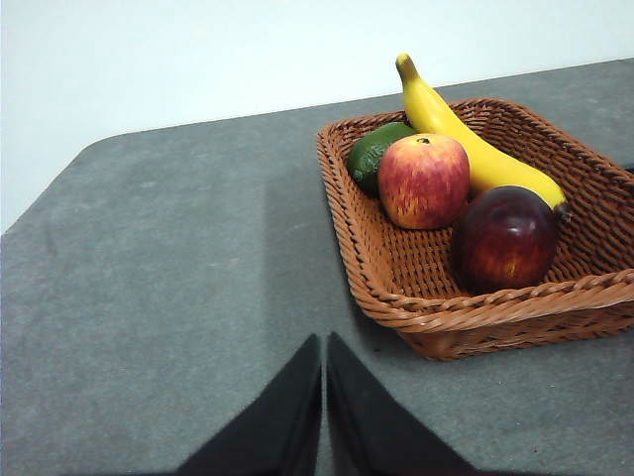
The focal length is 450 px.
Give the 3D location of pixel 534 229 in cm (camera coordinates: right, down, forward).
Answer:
(12.0, -0.5, 25.9)

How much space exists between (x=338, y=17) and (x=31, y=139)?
49.3 cm

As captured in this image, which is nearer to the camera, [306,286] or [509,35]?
[306,286]

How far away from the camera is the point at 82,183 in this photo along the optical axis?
0.548m

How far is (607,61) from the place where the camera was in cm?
73.6

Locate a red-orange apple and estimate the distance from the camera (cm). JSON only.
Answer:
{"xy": [425, 180], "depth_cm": 32.1}

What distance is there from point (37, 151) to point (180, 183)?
0.334 meters

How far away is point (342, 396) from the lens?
0.089 m

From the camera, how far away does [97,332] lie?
1.035ft

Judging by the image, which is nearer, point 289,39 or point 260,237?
point 260,237

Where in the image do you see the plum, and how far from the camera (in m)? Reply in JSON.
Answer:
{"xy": [504, 239], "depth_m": 0.260}

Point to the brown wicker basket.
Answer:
(396,288)

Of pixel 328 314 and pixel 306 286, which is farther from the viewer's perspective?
pixel 306 286

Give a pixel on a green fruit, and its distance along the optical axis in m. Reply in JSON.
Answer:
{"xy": [375, 153], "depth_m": 0.383}

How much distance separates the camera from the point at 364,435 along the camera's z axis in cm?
7.5

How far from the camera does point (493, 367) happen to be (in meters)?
0.254

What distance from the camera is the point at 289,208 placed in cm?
43.8

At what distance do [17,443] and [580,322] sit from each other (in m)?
0.314

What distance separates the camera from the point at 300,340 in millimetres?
288

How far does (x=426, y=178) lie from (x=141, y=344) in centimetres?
22.6

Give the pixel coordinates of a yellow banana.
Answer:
(471,149)

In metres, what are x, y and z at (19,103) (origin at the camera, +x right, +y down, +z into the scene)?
(-0.443, -0.196, 0.655)
